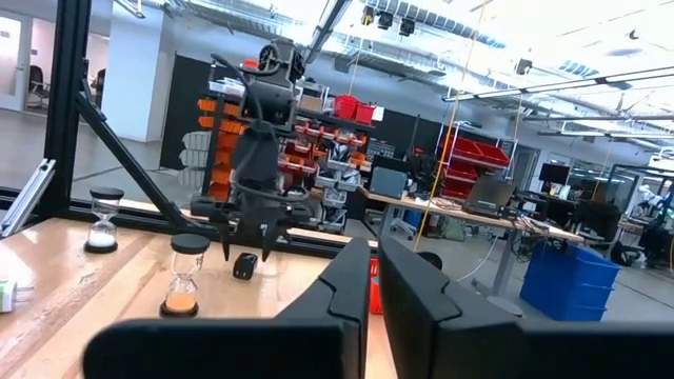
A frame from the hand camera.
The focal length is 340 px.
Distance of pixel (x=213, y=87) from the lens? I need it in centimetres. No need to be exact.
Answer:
254 cm
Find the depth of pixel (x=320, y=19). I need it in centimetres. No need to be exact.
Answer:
398 cm
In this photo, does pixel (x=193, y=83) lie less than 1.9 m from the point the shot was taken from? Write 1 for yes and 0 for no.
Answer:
0
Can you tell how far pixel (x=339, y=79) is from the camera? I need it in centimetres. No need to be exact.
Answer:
478 cm
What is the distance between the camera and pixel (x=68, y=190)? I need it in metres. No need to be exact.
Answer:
0.64 m
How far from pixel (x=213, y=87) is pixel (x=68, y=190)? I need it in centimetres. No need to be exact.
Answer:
210 cm
